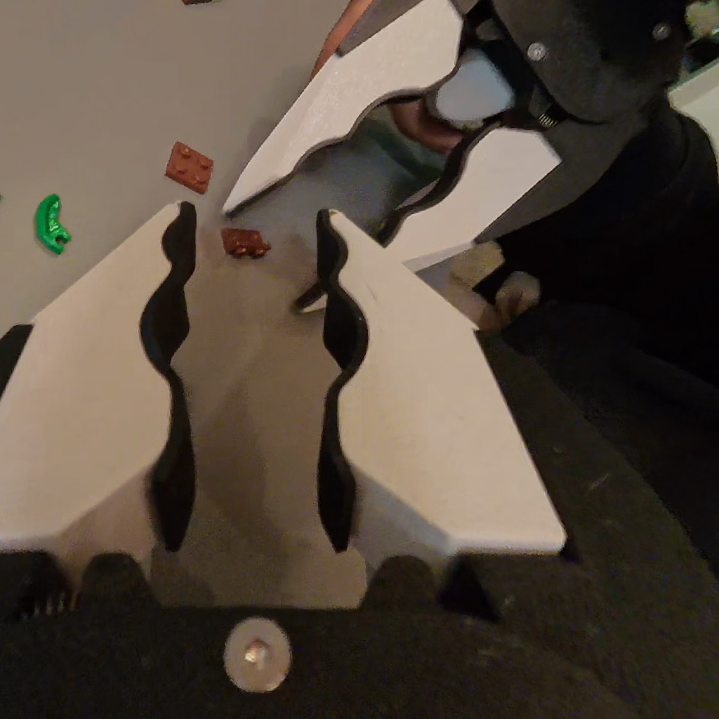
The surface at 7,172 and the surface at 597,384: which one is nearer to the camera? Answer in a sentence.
Between the surface at 7,172 and the surface at 597,384, the one closer to the camera is the surface at 7,172.

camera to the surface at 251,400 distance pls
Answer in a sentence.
The estimated depth of the surface at 251,400 from the camera is 0.186 m.

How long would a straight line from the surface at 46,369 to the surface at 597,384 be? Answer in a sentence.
The actual distance between the surface at 46,369 and the surface at 597,384 is close to 0.242 m.

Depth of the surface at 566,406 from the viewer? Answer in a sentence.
The distance between the lens and the surface at 566,406 is 0.088 m.

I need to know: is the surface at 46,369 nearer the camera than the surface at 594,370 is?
Yep

